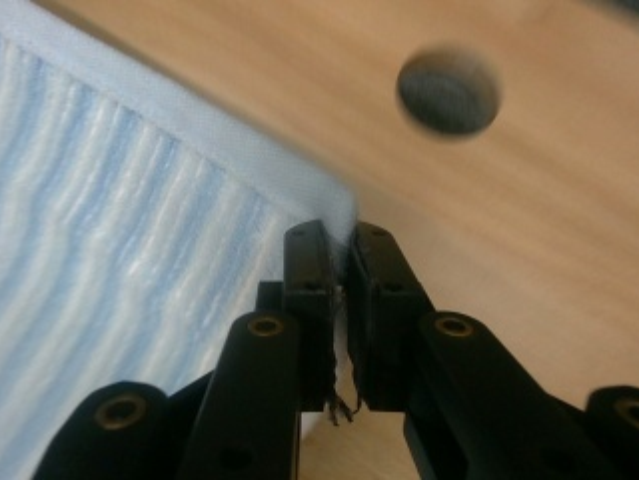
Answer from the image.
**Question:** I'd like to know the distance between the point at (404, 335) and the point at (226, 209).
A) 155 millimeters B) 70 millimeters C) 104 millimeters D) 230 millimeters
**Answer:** C) 104 millimeters

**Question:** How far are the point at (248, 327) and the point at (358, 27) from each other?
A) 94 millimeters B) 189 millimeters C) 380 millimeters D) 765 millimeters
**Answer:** B) 189 millimeters

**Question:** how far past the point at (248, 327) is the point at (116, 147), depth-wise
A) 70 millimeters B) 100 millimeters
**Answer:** B) 100 millimeters

